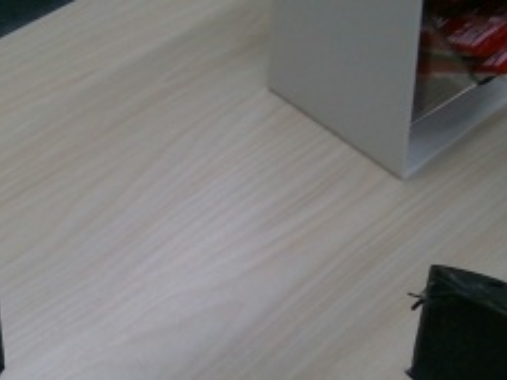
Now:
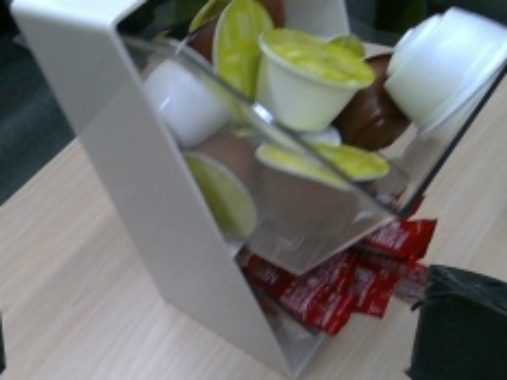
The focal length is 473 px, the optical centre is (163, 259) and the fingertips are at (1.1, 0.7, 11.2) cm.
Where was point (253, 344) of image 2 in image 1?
[366, 137]
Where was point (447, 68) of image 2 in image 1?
out of view
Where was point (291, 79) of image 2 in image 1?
out of view
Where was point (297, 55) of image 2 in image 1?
out of view
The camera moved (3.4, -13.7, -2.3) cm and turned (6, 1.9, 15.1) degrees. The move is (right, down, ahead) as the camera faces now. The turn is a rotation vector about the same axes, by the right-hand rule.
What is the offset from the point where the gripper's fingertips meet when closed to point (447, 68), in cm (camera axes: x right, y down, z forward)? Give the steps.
In image 1: out of view, so can't triangulate
Depth ≈ 18.5 cm
Right of the camera ≈ 11.2 cm
Down from the camera ≈ -7.6 cm
From the fingertips = (right, down, depth) - fingertips = (11.2, -7.6, 18.5) - (1.1, 0.7, 11.2) = (10.1, -8.3, 7.3) cm
Between the fingers? no
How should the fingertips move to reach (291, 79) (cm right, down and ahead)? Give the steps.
In image 1: out of view, so can't triangulate
Depth ≈ 19.6 cm
Right of the camera ≈ 5.4 cm
Down from the camera ≈ -7.6 cm
From the fingertips = (right, down, depth) - fingertips = (5.4, -7.6, 19.6) - (1.1, 0.7, 11.2) = (4.3, -8.3, 8.4) cm
Between the fingers? no
